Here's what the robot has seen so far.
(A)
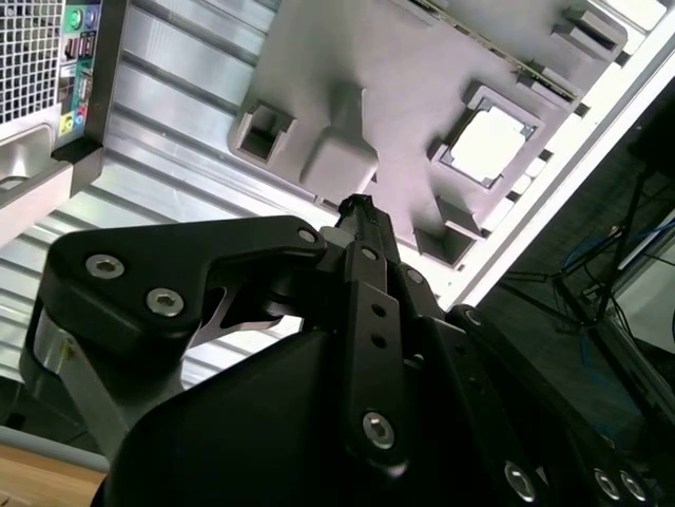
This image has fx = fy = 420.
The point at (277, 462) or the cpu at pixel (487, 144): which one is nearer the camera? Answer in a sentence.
Pretty sure it's the point at (277, 462).
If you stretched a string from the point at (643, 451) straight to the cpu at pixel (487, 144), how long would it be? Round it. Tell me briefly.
Best guess: 222 cm.
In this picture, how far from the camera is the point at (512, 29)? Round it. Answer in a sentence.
That's 28 cm.
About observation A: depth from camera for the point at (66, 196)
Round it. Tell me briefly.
30 cm.
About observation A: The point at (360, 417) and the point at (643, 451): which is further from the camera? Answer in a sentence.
The more distant is the point at (643, 451).
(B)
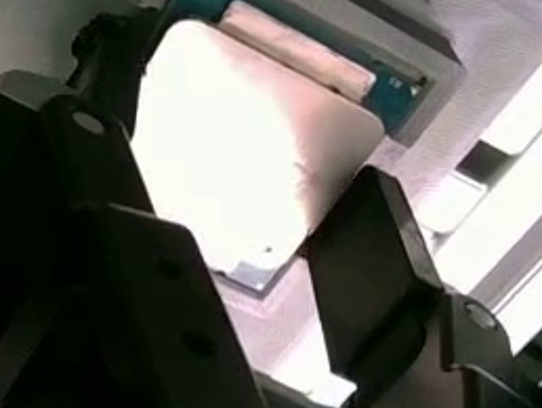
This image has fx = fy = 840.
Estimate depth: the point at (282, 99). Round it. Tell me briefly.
Roughly 14 cm.
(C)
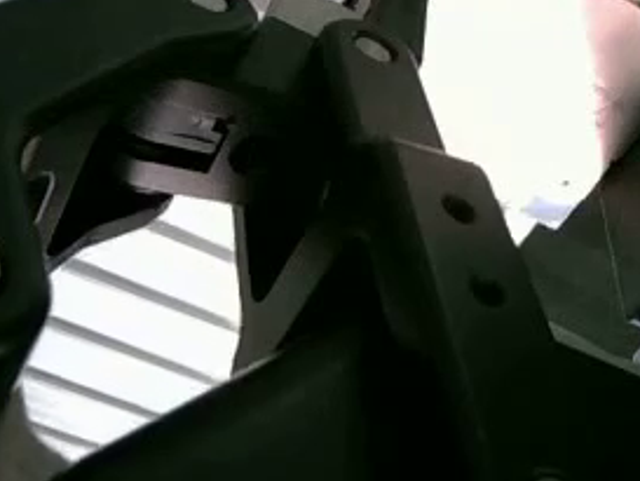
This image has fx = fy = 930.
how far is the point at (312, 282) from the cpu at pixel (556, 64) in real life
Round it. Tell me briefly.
roughly 7 cm
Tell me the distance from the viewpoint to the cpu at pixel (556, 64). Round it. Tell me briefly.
Approximately 14 cm.
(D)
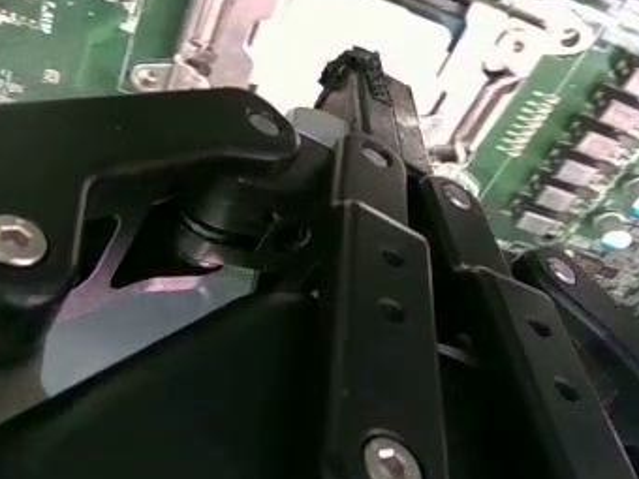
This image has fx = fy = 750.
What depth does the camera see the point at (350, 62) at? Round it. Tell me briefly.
Depth: 16 cm.
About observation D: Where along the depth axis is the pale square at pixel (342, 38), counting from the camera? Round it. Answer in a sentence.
It's roughly 18 cm from the lens.
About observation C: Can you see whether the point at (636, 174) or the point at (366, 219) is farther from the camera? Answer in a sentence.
It would be the point at (636, 174).
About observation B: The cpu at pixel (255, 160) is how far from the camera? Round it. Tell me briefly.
15 cm from the camera.
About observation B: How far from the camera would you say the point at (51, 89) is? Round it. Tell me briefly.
Estimated at 12 cm.
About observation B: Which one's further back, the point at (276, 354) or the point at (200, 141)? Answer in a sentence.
The point at (276, 354) is deeper.
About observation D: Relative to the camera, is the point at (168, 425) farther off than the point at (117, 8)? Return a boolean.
False
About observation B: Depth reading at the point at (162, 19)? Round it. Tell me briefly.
Estimated at 13 cm.
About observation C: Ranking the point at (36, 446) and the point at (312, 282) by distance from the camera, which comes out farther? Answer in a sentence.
The more distant is the point at (312, 282).
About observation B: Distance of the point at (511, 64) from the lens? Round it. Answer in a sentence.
I'd estimate 16 cm.
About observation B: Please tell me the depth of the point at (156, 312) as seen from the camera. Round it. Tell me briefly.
Looks like 8 cm.
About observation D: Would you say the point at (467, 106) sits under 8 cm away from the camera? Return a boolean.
False
